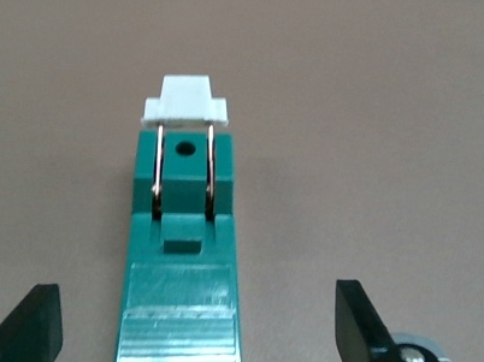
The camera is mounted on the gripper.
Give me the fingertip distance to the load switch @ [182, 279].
Roughly 1.0 centimeters.
